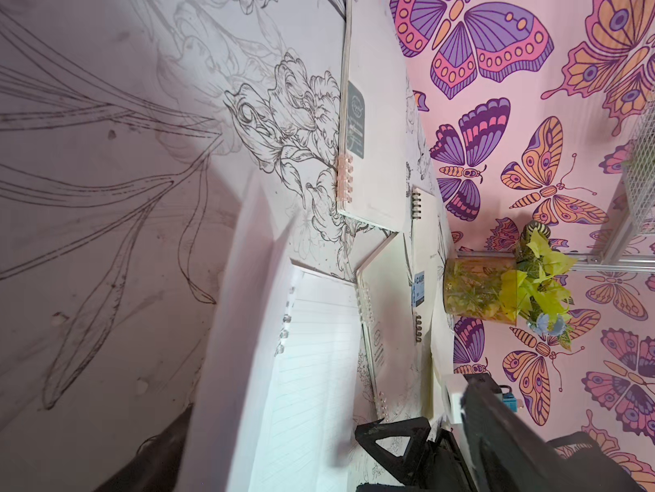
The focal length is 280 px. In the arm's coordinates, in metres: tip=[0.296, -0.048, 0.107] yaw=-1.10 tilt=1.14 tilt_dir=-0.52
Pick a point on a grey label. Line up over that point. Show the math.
Grey label: at (356, 123)
Spot straight below the gripper: (186, 351)
Error right in the image ≈ 0.164 m
Error up in the image ≈ 0.176 m
Image right, in the arm's axes = (cos(yaw), sin(yaw)) = (cos(-1.10), sin(-1.10)) = (0.454, -0.891)
Image up, in the arm's axes = (-sin(yaw), cos(yaw)) = (0.891, 0.454)
Move = error right × image right + error up × image up = 0.164 × (0.454, -0.891) + 0.176 × (0.891, 0.454) = (0.231, -0.066) m
New position = tip + move = (0.296, -0.048) + (0.231, -0.066) = (0.527, -0.114) m
Distance to move = √(0.231² + (-0.066)²) = 0.240 m
Lined up already (within 0.02 m)? 0.240 ≥ 0.02, so no
